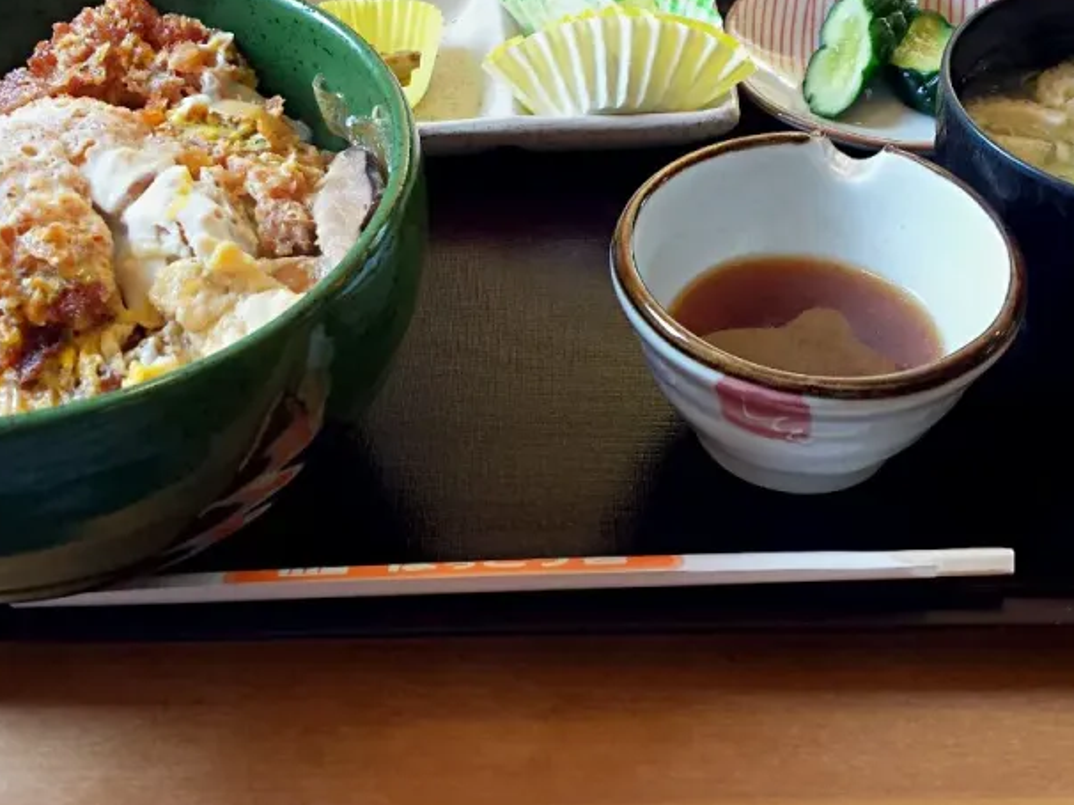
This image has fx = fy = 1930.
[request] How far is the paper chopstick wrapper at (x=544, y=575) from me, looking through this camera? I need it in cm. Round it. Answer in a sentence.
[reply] Relative to the camera, the paper chopstick wrapper at (x=544, y=575) sits at a depth of 41 centimeters.
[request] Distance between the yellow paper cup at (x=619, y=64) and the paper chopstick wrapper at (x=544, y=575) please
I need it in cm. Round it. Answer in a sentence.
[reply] The distance separating the yellow paper cup at (x=619, y=64) and the paper chopstick wrapper at (x=544, y=575) is roughly 17 centimeters.
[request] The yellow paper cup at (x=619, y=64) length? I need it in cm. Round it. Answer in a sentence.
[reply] Measured end to end, the yellow paper cup at (x=619, y=64) is approximately 7 centimeters.
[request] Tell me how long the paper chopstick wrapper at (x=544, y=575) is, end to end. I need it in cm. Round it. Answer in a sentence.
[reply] The maximum extent of the paper chopstick wrapper at (x=544, y=575) is roughly 21 centimeters.
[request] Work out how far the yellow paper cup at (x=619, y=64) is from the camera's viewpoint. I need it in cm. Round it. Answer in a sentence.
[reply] The estimated depth of the yellow paper cup at (x=619, y=64) from the camera is 53 centimeters.
